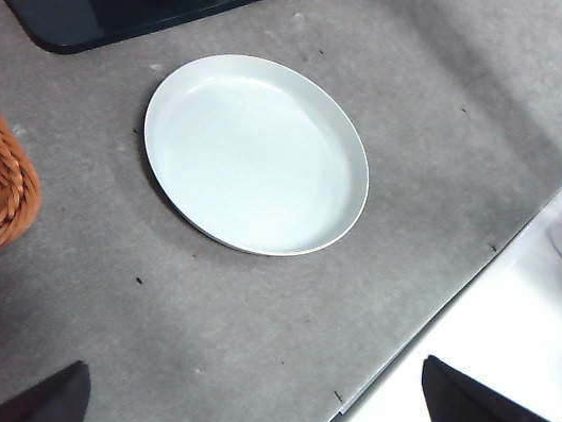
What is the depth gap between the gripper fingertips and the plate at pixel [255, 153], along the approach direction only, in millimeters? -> 297 mm
